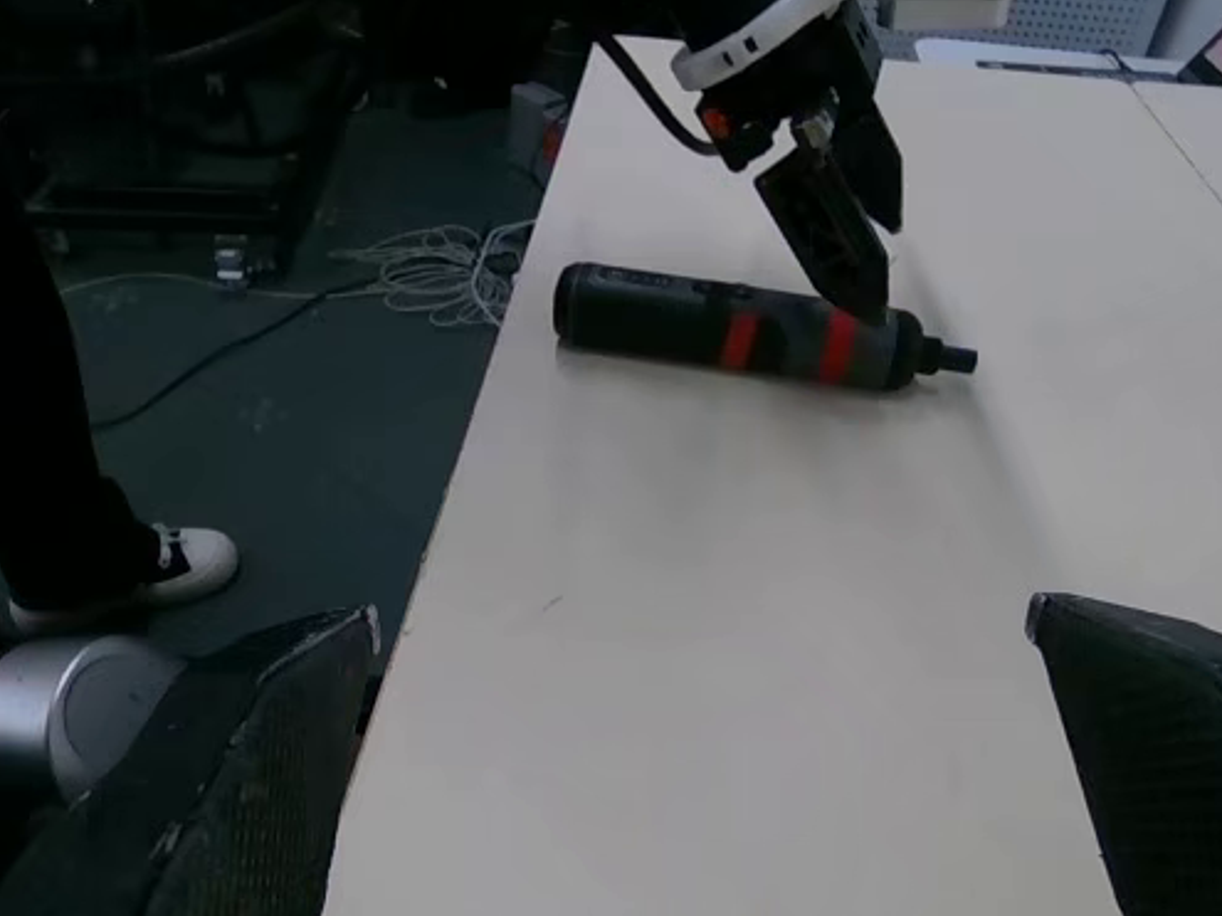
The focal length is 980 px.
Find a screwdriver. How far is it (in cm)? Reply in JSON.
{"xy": [759, 332], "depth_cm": 39.4}
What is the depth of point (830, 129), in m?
0.342
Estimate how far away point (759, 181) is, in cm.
35.7
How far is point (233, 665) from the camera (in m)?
0.079
